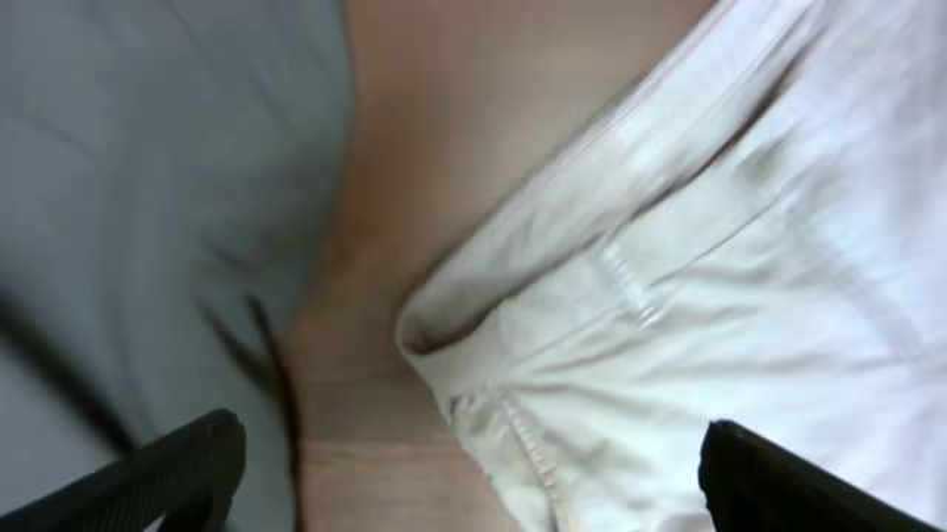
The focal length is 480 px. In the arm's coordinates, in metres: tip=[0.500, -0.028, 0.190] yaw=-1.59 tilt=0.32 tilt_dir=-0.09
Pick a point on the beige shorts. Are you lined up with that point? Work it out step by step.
Beige shorts: pixel (699, 282)
Where the gripper would land: (466, 278)
Gap right in the image ≈ 0.140 m
Gap up in the image ≈ -0.001 m
Image right, in the arm's axes = (cos(yaw), sin(yaw)) = (cos(-1.59), sin(-1.59)) = (-0.019, -1.000)
Image up, in the arm's axes = (-sin(yaw), cos(yaw)) = (1.000, -0.019)
Move = gap right · image right + gap up · image up = 0.140 · (-0.019, -1.000) + (-0.001) · (1.000, -0.019) = (-0.004, -0.140) m
New position = tip + move = (0.500, -0.028) + (-0.004, -0.140) = (0.496, -0.168) m
Distance to move = √((-0.004)² + (-0.140)²) = 0.140 m
Lined up (within 0.02 m)? 0.140 ≥ 0.02, so no
